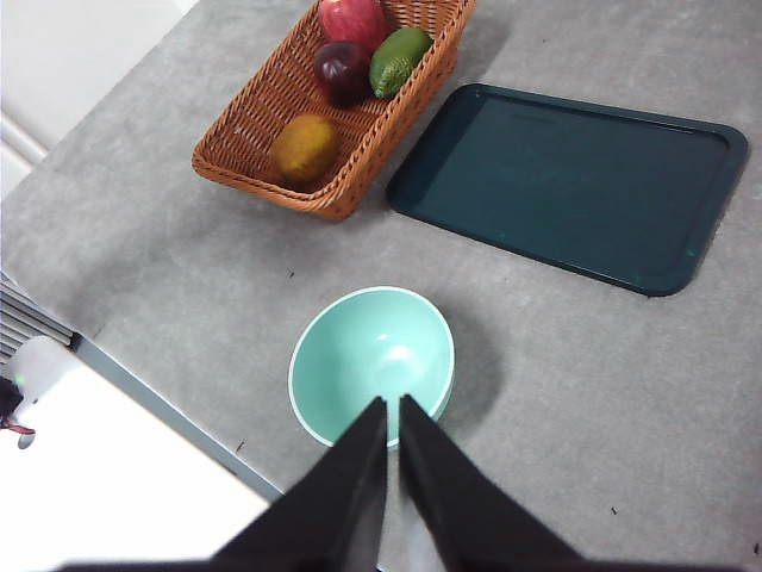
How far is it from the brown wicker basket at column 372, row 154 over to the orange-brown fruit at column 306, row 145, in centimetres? Around 7.0 centimetres.
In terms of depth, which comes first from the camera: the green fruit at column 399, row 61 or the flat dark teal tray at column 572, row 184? The flat dark teal tray sits closer.
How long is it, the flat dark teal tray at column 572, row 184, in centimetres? Around 26.9 centimetres, longest side.
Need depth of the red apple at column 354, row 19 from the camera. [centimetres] Somewhere near 55.1 centimetres.
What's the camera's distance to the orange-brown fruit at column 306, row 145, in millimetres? Roughly 499 millimetres from the viewpoint.
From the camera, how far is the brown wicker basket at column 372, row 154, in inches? 18.5 inches or so.
